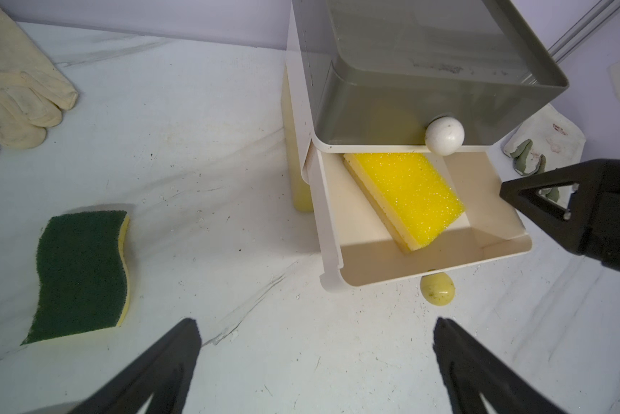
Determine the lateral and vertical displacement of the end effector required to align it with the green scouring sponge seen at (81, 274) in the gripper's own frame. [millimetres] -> 230 millimetres to the left / 81 millimetres down.
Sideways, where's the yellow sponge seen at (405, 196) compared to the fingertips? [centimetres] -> 8.3 centimetres to the right.
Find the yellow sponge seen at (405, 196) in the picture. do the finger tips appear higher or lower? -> Lower.
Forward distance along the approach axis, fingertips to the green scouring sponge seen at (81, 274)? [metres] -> Around 0.114 metres.
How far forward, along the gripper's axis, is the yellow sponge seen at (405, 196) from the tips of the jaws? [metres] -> Around 0.145 metres.
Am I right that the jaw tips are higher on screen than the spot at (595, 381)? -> Yes.
